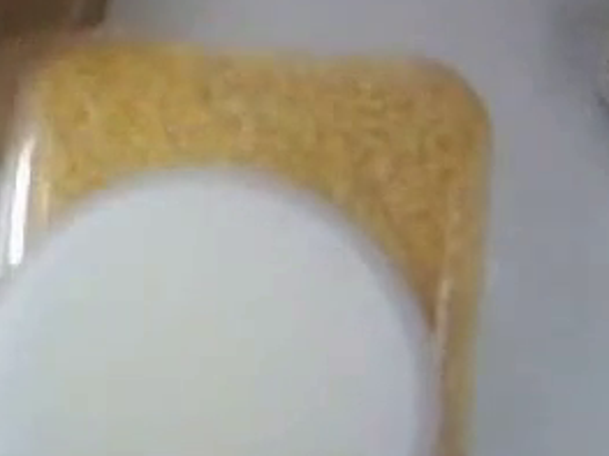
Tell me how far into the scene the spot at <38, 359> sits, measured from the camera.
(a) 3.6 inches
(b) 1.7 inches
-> (a) 3.6 inches
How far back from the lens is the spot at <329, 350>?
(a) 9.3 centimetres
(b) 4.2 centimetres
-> (a) 9.3 centimetres
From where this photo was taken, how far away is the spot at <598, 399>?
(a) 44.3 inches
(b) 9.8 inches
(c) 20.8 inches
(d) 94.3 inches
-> (b) 9.8 inches
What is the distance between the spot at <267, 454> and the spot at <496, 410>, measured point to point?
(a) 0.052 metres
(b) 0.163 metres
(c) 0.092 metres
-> (b) 0.163 metres
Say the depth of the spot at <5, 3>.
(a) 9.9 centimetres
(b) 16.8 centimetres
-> (b) 16.8 centimetres
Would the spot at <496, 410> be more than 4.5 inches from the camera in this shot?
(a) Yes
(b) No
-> (a) Yes
